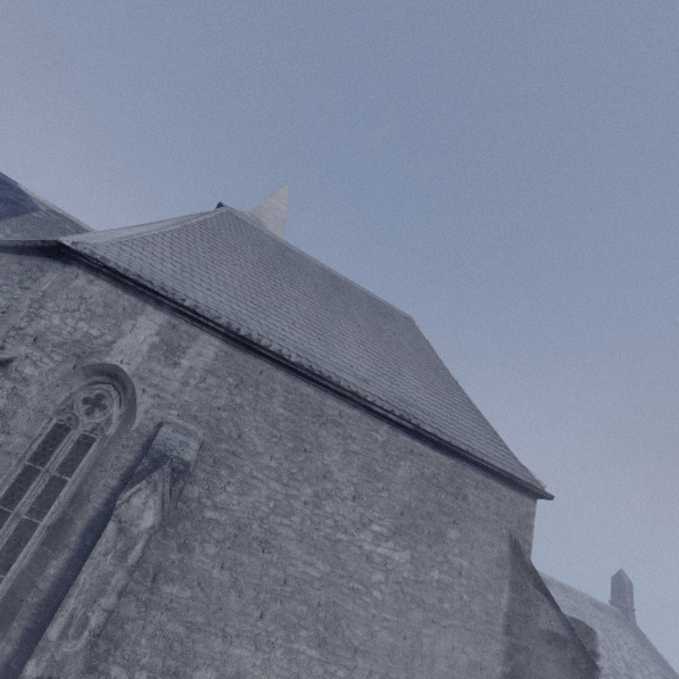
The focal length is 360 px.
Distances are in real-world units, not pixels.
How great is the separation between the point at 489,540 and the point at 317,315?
588 centimetres

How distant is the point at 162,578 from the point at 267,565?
1.46 m

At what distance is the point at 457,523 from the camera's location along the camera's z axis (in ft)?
22.7

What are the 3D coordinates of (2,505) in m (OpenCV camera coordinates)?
(-4.46, 2.20, 4.71)

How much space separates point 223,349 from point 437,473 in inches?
184

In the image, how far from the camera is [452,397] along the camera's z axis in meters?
9.18

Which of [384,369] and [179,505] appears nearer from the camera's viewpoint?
[179,505]

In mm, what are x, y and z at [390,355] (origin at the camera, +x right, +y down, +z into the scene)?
(1283, 408, 9183)

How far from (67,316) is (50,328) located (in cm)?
27

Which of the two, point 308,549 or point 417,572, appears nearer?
point 308,549

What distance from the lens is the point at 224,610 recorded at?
16.6 feet

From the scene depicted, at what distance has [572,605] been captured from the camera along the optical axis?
1285 inches

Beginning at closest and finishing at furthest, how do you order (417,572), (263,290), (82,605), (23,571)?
(82,605) → (23,571) → (417,572) → (263,290)

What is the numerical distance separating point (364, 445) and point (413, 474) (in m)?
1.14

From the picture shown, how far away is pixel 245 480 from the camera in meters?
5.69

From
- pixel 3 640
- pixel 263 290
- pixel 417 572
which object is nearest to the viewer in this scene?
pixel 3 640

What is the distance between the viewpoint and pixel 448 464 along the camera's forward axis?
7246mm

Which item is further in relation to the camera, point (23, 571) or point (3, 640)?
point (23, 571)

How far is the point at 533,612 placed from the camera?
660cm

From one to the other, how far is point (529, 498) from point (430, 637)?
344 centimetres

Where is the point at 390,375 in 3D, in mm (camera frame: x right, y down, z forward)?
(1157, 833, 8276)

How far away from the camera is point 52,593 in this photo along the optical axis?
4422mm

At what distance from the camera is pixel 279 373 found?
21.2ft
